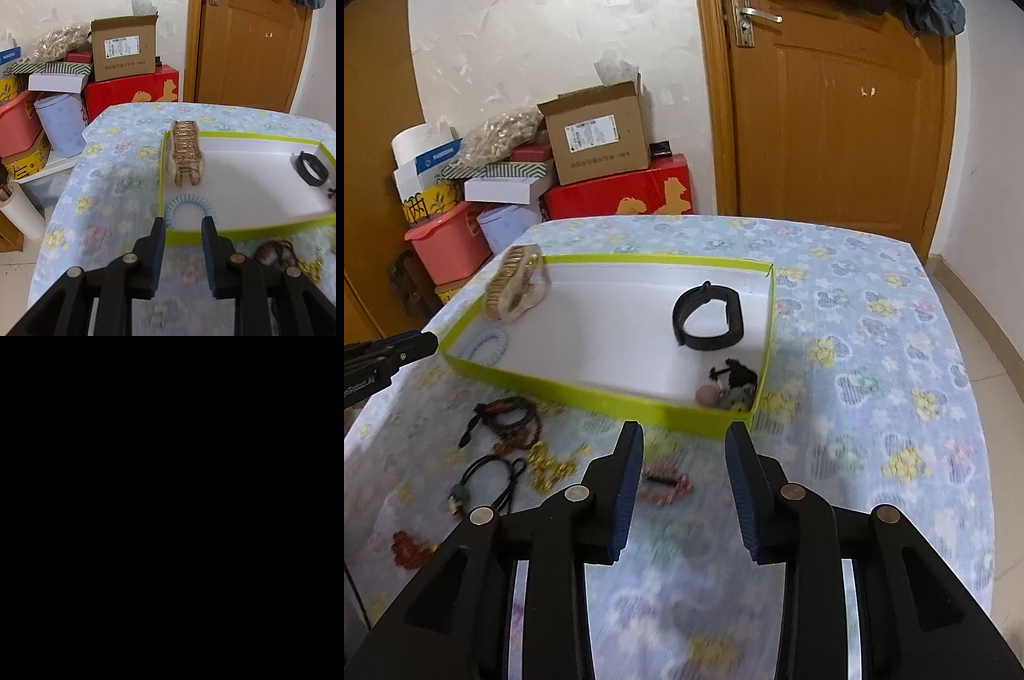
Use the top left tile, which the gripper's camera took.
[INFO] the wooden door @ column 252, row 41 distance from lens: 78 centimetres
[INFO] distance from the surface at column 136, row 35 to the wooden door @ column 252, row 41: 66 centimetres
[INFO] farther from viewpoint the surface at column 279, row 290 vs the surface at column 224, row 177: the surface at column 224, row 177
